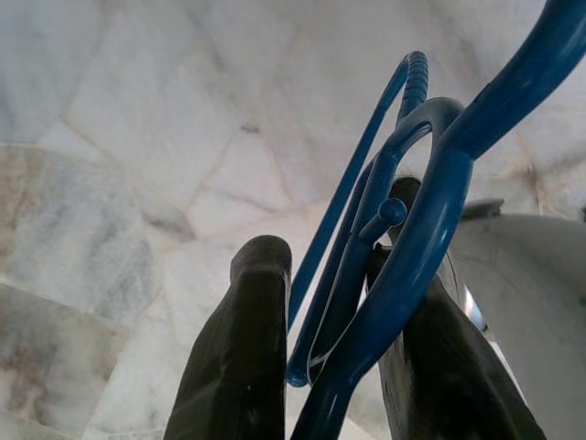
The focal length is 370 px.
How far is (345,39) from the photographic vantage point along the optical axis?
60.0cm

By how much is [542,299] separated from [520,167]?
0.49 m

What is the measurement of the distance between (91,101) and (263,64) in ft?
1.15

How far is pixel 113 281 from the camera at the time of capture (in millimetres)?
764

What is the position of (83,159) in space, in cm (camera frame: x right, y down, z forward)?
(-42.1, -11.5, 73.4)

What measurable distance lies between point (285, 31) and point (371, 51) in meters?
0.15

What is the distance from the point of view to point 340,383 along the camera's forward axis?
0.214ft

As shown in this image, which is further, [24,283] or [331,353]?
[24,283]

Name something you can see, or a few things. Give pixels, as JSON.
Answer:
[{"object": "blue hanger", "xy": [412, 248]}]

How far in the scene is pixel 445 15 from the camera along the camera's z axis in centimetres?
56.6

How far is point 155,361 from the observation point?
77.6 centimetres

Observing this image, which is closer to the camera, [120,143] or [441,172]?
[441,172]

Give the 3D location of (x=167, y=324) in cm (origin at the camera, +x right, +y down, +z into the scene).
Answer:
(-26.2, 22.1, 75.5)

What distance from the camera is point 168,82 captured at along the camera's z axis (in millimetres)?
673

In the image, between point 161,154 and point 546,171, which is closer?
point 546,171

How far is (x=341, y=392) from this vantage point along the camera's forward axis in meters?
0.07

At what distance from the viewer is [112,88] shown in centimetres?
69.9

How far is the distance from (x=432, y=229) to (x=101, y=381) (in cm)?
95.2
